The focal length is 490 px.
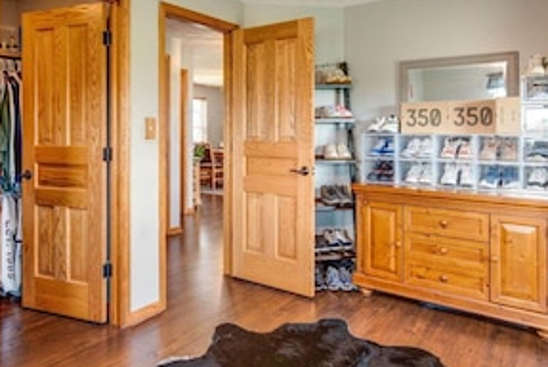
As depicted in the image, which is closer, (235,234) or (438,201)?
(438,201)

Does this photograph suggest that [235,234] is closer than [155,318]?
No

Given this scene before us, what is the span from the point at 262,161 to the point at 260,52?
876 mm

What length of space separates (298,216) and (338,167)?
0.81 m

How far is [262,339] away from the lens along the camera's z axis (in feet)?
10.0

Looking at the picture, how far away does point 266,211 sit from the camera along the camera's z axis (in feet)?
13.0

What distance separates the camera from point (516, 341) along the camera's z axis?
3.10 metres

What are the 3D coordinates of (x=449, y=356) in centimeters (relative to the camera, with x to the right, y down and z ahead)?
(97, 94, 290)

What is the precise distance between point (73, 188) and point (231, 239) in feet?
4.80

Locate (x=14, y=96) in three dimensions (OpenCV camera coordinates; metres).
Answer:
(-1.98, -0.67, 3.59)

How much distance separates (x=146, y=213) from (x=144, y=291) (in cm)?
52

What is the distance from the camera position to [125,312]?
10.5 feet

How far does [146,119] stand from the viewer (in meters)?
3.24

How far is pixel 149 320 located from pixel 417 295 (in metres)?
1.85

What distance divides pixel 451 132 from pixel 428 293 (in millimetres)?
1135

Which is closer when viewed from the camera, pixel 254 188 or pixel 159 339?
pixel 159 339

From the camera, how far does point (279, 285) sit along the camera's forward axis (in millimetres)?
3929

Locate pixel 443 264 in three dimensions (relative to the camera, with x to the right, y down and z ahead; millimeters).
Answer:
(1152, 529, 3464)

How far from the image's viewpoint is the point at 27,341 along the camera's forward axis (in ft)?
9.90

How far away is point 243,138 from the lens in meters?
4.00

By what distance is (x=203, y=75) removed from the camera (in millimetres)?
9115
